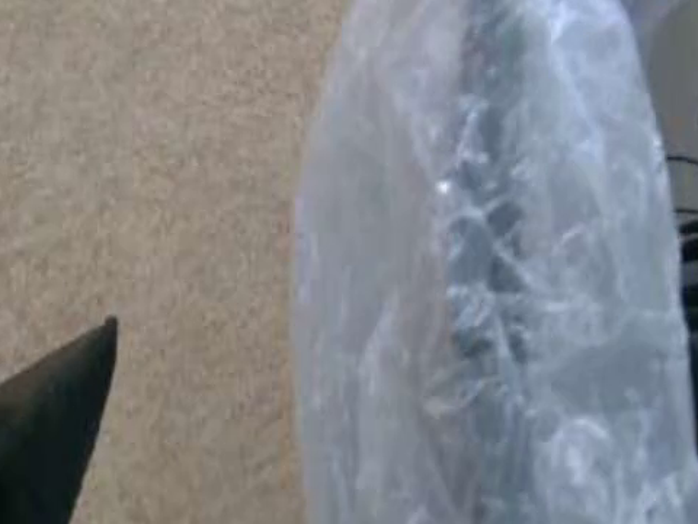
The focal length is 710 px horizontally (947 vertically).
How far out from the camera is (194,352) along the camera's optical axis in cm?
35.3

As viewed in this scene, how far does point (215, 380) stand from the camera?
0.349 m

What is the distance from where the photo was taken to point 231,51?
39.3cm

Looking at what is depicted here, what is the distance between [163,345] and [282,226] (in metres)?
0.075

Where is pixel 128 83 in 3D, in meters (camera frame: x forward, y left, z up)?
(0.392, 0.118, 0.071)

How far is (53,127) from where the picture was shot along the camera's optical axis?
38.8 cm

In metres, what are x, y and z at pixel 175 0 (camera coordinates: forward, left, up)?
(0.403, 0.095, 0.106)

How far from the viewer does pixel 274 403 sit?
345 mm

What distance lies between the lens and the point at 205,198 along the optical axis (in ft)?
1.224

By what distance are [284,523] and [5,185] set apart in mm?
202

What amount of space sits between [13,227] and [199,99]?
110 mm

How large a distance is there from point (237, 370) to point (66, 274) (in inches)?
3.84

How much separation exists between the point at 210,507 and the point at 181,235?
10.6 centimetres

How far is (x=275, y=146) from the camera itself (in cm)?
37.9

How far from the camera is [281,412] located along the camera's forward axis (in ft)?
1.127

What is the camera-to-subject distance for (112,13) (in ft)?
1.326

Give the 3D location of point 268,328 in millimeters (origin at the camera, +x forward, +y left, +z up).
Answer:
(354, 39, -25)
